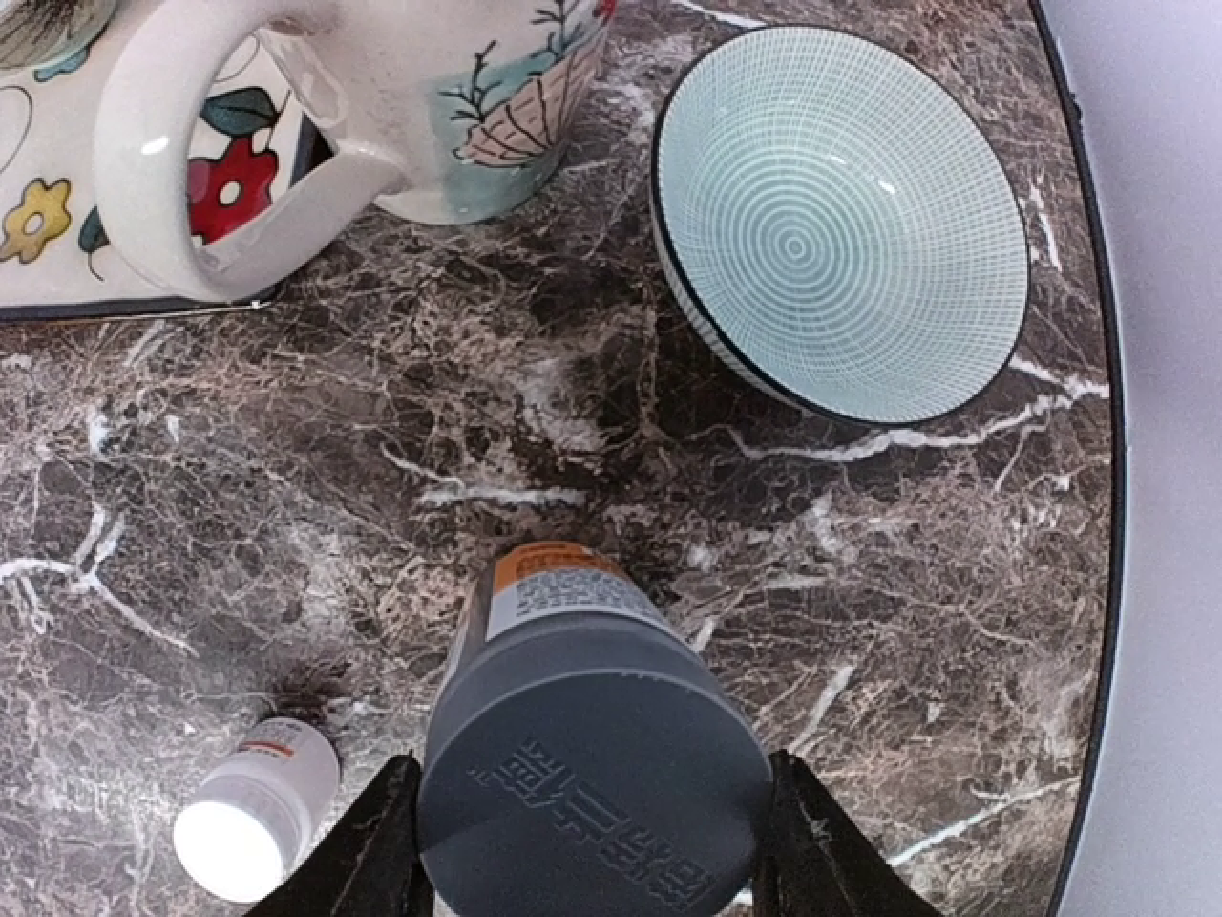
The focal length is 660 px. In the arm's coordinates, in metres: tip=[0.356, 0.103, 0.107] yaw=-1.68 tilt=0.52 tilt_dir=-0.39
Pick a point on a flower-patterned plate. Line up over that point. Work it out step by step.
Flower-patterned plate: at (62, 268)
Going straight down, the gripper lands at: (595, 792)
Gap right in the image ≈ -0.158 m
Gap up in the image ≈ 0.118 m
Image right, in the arm's axes = (cos(yaw), sin(yaw)) = (cos(-1.68), sin(-1.68)) = (-0.109, -0.994)
Image up, in the arm's axes = (-sin(yaw), cos(yaw)) = (0.994, -0.109)
Move = gap right × image right + gap up × image up = -0.158 × (-0.109, -0.994) + 0.118 × (0.994, -0.109) = (0.135, 0.144) m
New position = tip + move = (0.356, 0.103) + (0.135, 0.144) = (0.491, 0.247) m
Length of the move = √(0.135² + 0.144²) = 0.197 m
Lined up before the move (within 0.02 m)? 0.197 ≥ 0.02, so no
